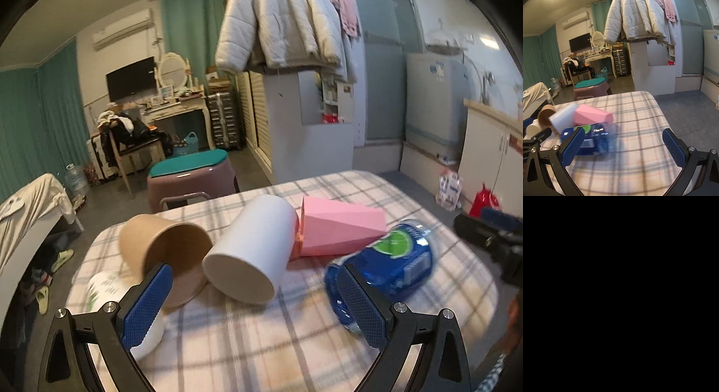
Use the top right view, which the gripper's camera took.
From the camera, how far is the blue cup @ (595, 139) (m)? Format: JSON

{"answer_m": 0.141}

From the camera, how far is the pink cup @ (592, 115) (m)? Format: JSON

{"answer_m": 0.216}

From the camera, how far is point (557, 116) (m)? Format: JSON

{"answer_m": 0.213}

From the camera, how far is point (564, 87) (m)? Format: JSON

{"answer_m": 2.602}

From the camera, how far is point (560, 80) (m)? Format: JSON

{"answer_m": 2.518}

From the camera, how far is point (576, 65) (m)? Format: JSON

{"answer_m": 1.607}

